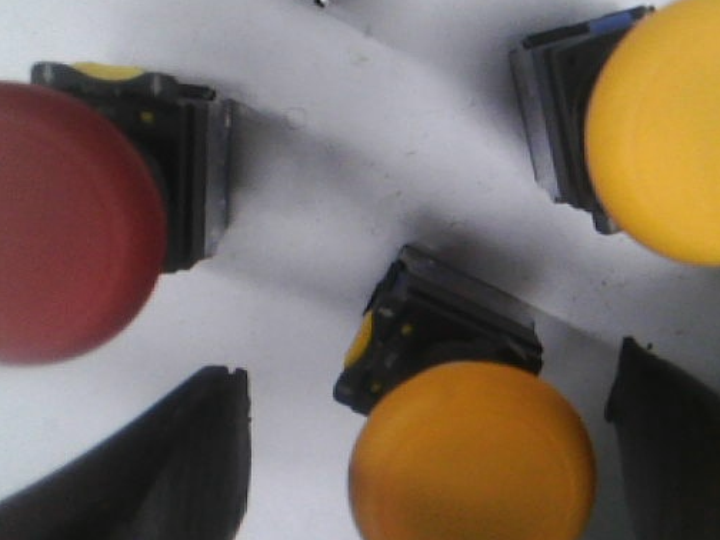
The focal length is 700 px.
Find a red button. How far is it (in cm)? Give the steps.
Location: (69, 216)
Edges: (69, 97), (69, 356)
Apparent size = 356 - 97 = 259 px
Actual size ≈ 3.5 cm
Depth = focal length * actual size / apparent size = 700 * 3.5 / 259 = 9.5 cm
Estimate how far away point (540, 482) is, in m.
0.11
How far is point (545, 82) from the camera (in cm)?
13.8
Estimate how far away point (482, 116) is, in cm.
17.0
